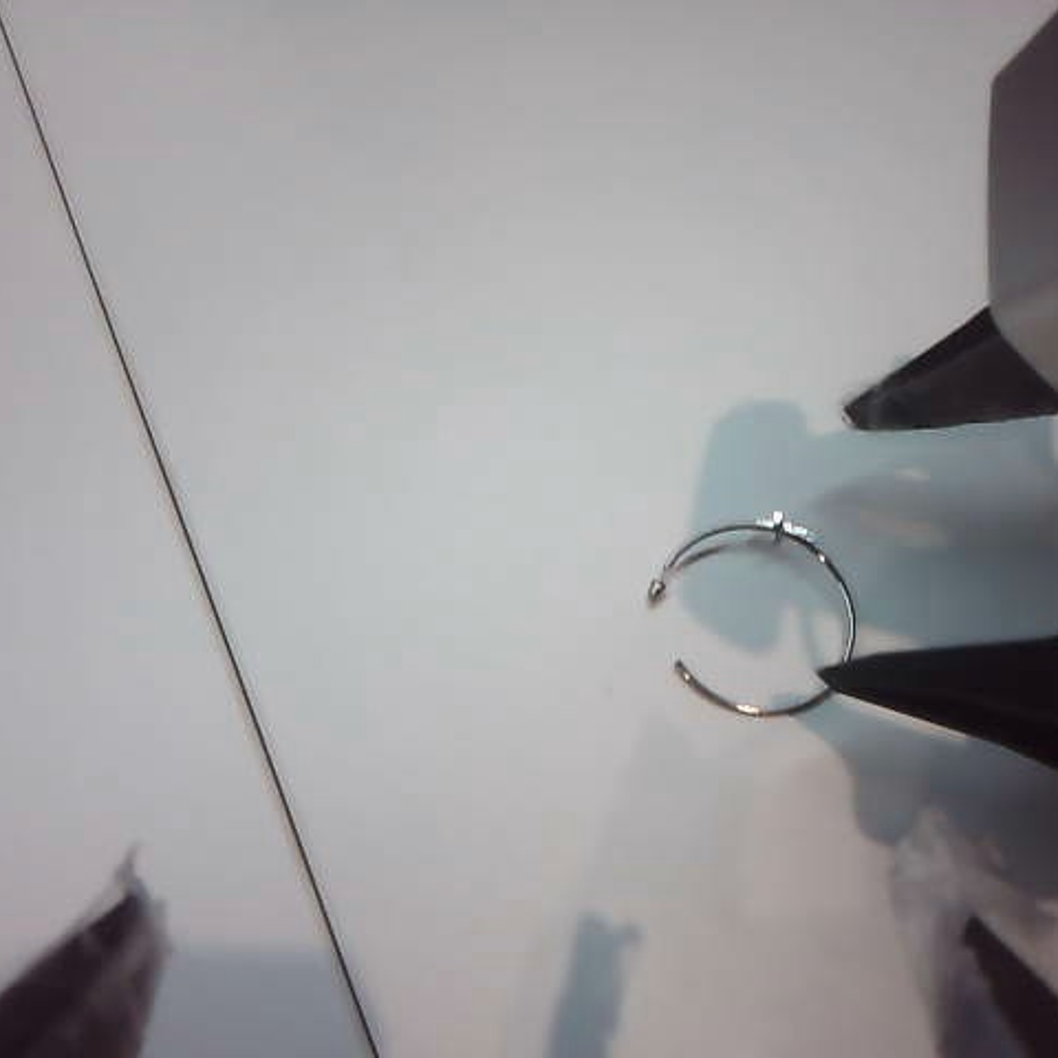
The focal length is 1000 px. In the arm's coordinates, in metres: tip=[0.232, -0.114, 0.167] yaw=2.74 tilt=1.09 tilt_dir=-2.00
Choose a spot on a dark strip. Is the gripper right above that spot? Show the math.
Dark strip: pixel (292, 825)
Where the gripper would land: below the picture
Error right in the picture ~ -0.061 m
Error up in the picture ~ 0.048 m
Picture right, in the arm's axes = (cos(yaw), sin(yaw)) = (cos(2.74), sin(2.74)) = (-0.920, 0.391)
Picture up, in the arm's axes = (-sin(yaw), cos(yaw)) = (-0.391, -0.920)
Move = error right * picture right + error up * picture up = -0.061 * (-0.920, 0.391) + 0.048 * (-0.391, -0.920) = (0.037, -0.068) m
Goal = tip + move = (0.232, -0.114) + (0.037, -0.068) = (0.269, -0.182) m
Length of the move = sqrt(0.037**2 + (-0.068)**2) = 0.077 m
Lined up (within 0.02 m)? 0.077 >= 0.02, so no
